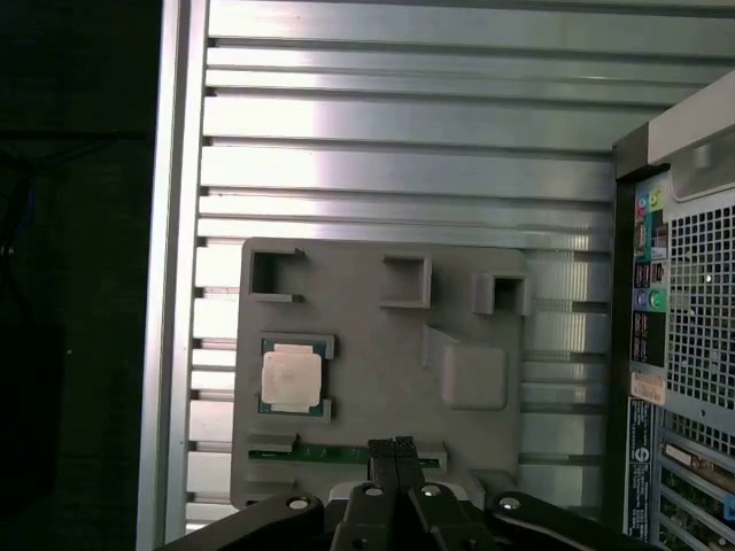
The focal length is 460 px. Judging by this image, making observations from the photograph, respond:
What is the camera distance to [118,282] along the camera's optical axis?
3.934 ft

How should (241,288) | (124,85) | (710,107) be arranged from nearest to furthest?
(710,107) < (241,288) < (124,85)

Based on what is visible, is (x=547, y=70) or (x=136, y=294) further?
(x=136, y=294)

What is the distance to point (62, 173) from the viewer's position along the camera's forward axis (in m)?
1.206

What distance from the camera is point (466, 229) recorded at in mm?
356

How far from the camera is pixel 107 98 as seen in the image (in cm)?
119.6

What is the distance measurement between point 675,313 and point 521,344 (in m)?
0.103

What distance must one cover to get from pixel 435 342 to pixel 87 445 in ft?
4.058

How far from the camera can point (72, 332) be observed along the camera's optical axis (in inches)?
47.09

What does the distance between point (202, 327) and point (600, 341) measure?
31.1 cm

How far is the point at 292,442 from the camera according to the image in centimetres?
33.1

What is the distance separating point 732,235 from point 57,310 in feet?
4.588

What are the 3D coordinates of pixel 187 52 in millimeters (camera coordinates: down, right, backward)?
(-183, -142, -362)

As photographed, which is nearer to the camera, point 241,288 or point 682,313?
point 682,313

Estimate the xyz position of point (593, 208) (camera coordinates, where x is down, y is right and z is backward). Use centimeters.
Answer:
(-5.7, 17.9, -35.6)

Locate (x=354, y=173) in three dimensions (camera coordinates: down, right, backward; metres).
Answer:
(-0.083, -0.009, -0.358)

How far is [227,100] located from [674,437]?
41.0 centimetres

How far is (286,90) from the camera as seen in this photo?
36.0cm

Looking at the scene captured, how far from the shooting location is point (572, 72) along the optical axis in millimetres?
357

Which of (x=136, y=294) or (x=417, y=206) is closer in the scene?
(x=417, y=206)

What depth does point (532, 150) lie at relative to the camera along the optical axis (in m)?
0.358

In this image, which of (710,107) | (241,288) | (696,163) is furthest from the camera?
(241,288)

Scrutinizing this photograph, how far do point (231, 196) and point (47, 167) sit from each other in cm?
107.8
